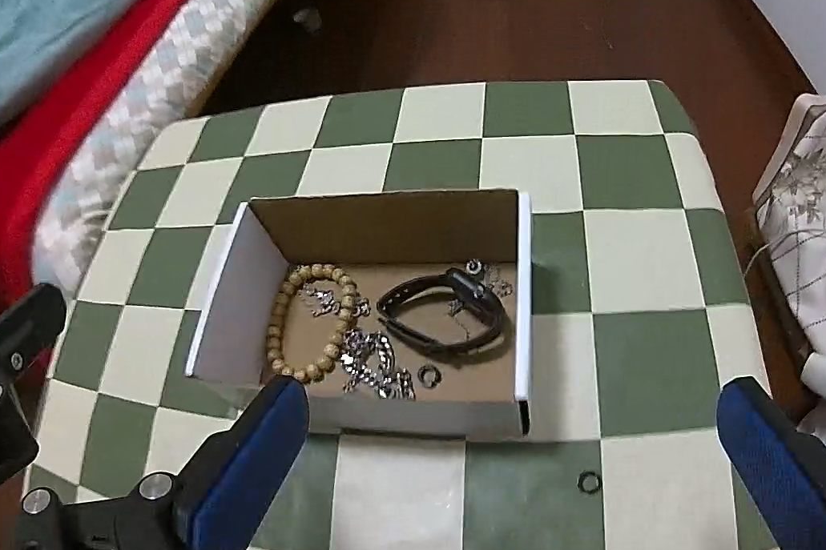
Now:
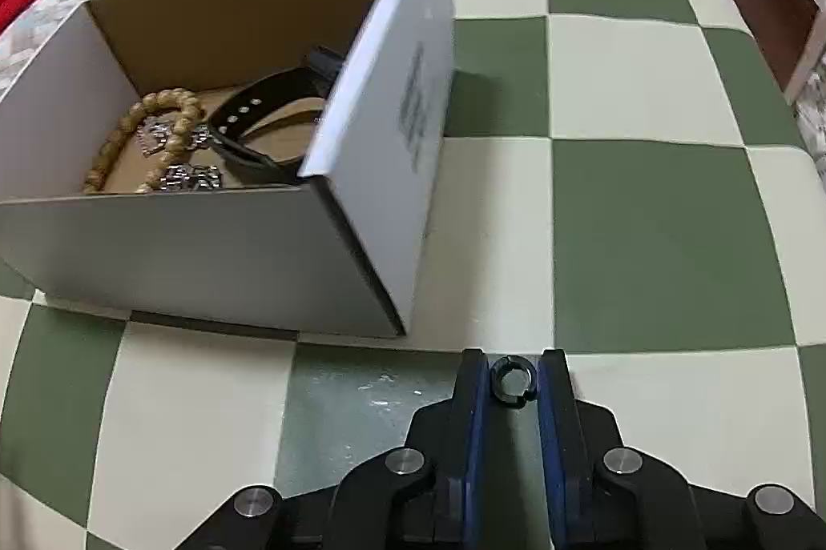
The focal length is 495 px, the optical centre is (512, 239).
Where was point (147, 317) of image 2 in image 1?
[354, 432]
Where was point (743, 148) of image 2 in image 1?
[705, 309]
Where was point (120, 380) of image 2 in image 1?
[342, 474]
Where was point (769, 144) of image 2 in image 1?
[722, 303]
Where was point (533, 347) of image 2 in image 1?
[590, 436]
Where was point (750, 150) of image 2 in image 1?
[709, 309]
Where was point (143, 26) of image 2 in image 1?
[300, 225]
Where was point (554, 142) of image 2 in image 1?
[594, 315]
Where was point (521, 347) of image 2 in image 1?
[585, 437]
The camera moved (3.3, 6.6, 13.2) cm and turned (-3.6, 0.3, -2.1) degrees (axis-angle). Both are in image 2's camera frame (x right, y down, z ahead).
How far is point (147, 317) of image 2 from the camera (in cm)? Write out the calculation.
Match in image 1: (354, 432)
Lens distortion: too large to triangulate
Depth by eye ≈ 14.1 cm
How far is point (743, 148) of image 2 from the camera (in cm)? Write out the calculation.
Match in image 1: (705, 309)
Lens distortion: too large to triangulate
Depth by eye ≈ 17.4 cm
